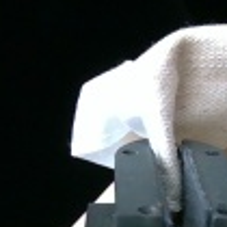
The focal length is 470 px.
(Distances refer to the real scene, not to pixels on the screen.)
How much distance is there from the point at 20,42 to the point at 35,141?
274mm

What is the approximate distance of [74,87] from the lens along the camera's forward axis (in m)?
1.363

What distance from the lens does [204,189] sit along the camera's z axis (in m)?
0.086

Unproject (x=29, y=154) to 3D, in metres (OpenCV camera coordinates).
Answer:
(-0.236, 0.116, 1.319)

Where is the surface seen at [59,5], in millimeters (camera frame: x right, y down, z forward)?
(-147, -293, 1311)

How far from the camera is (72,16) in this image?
52.50 inches

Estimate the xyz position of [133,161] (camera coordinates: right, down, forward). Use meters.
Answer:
(0.004, 0.011, 0.104)

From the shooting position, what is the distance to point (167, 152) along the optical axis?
109mm

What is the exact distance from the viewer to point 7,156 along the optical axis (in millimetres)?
1291

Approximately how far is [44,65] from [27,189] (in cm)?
35.0

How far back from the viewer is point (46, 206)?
4.462ft

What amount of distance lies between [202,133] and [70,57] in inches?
48.51

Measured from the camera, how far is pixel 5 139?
1.284 m

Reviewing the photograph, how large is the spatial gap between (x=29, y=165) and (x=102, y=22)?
46.1 centimetres

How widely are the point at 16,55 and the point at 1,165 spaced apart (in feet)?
0.987

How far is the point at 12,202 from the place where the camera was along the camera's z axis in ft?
4.301

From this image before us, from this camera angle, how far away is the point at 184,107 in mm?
126

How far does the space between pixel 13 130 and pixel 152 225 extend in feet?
4.081
